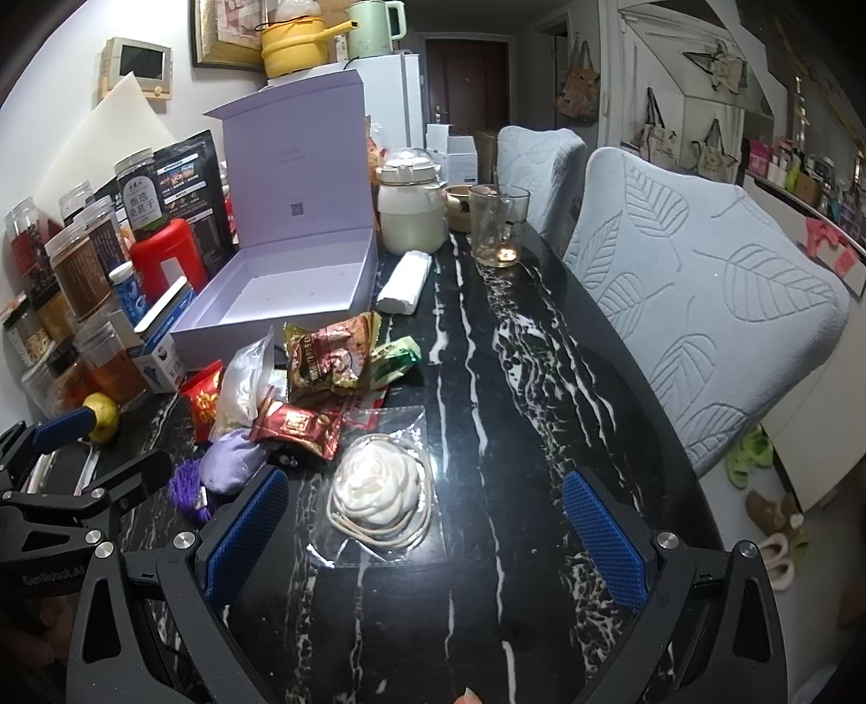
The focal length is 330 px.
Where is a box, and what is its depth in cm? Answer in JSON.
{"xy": [296, 140], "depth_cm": 36.1}
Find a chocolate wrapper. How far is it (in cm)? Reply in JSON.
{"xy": [329, 358], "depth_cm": 25.8}
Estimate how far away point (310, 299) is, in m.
0.411
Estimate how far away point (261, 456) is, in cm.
21.9
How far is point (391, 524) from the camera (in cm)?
19.6
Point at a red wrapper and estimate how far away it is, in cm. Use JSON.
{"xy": [203, 387], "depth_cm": 25.0}
